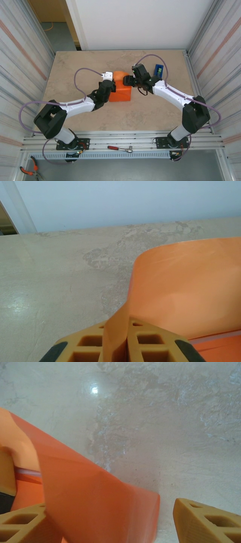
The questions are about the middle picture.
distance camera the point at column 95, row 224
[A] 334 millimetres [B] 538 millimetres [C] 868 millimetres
B
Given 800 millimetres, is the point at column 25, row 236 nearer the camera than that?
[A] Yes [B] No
A
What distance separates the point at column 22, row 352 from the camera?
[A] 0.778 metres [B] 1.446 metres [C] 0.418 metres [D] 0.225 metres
D
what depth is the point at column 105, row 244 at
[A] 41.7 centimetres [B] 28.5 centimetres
A
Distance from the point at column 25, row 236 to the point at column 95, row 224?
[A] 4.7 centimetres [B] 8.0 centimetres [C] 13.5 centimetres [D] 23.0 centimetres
D
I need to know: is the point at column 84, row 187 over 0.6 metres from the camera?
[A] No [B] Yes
A
